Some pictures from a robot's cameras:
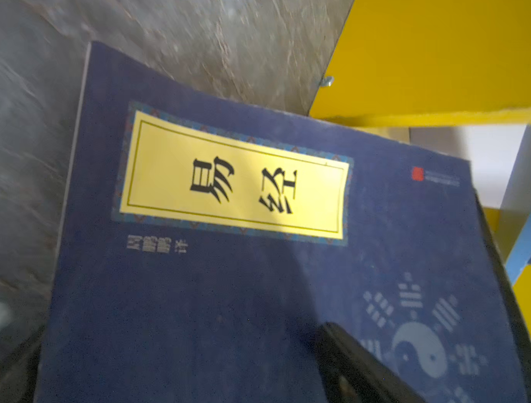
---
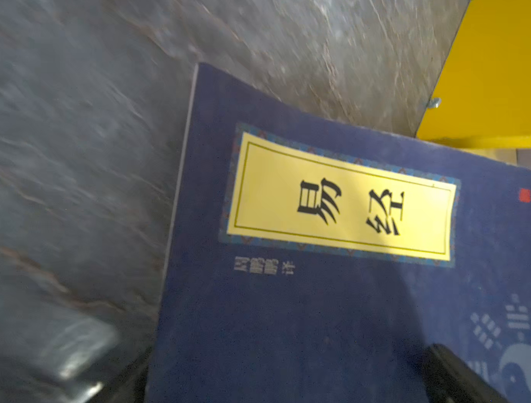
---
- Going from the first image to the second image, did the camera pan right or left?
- left
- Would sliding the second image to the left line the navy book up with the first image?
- yes
